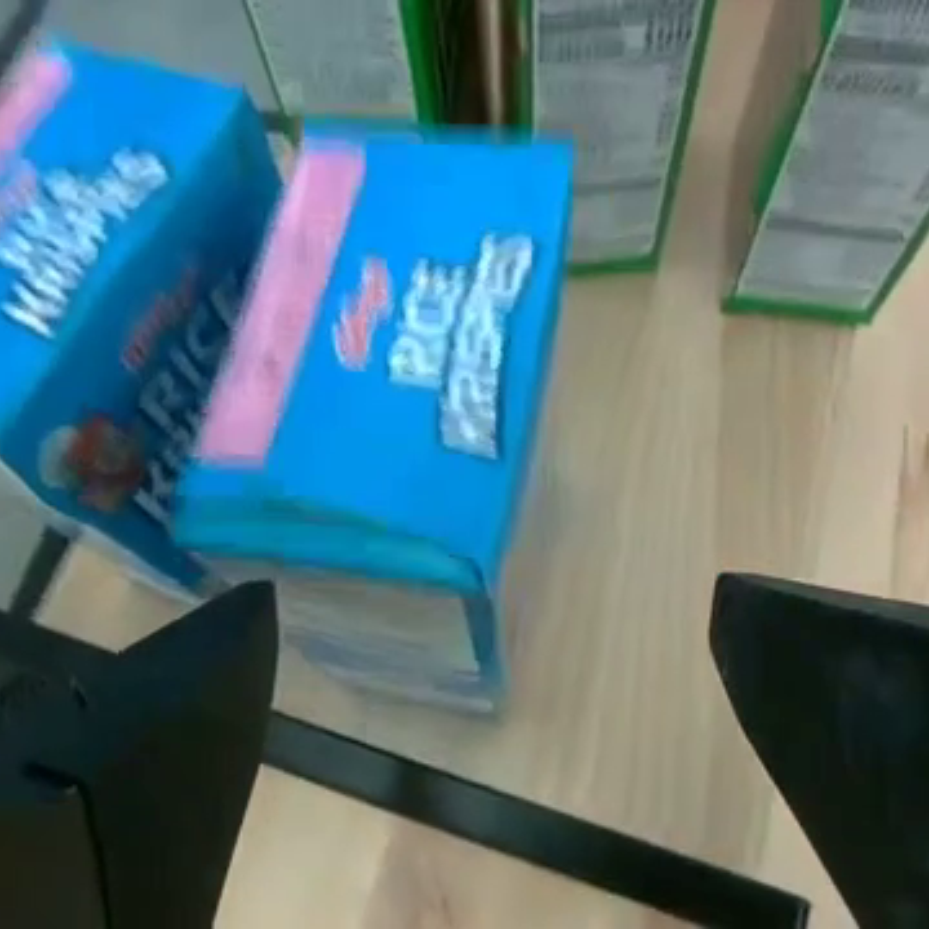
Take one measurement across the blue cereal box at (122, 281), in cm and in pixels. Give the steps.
Physical size ≈ 7.3 cm
Edges: (5, 465), (243, 93)
Apparent size = √((243 − 5)² + (465 − 93)²) = 442 px
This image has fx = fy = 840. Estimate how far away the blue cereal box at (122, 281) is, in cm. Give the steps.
Depth = focal length × physical size ÷ apparent size = 840 × 7.3 ÷ 442 = 13.9 cm
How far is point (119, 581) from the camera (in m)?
0.246
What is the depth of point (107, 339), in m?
0.133
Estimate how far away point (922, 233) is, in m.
0.204
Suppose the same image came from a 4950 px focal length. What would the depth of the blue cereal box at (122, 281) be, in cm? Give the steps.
Depth = focal length × physical size ÷ apparent size = 4950 × 7.3 ÷ 442 = 81.8 cm
